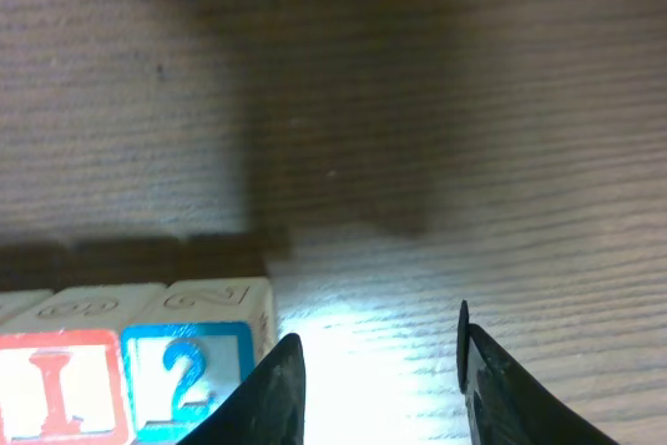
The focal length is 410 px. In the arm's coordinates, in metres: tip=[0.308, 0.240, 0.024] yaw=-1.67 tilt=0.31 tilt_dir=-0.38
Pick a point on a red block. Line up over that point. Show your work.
Red block: pixel (51, 383)
Going straight down, the gripper lands at: (364, 315)
Error right in the picture ≈ -0.073 m
Error up in the picture ≈ -0.002 m
Picture right, in the arm's axes = (cos(yaw), sin(yaw)) = (cos(-1.67), sin(-1.67)) = (-0.099, -0.995)
Picture up, in the arm's axes = (-sin(yaw), cos(yaw)) = (0.995, -0.099)
Move = error right · picture right + error up · picture up = -0.073 · (-0.099, -0.995) + (-0.002) · (0.995, -0.099) = (0.005, 0.073) m
New position = tip + move = (0.308, 0.240) + (0.005, 0.073) = (0.313, 0.313) m
Distance to move = √(0.005² + 0.073²) = 0.073 m
Lined up already (within 0.02 m)? 0.073 ≥ 0.02, so no
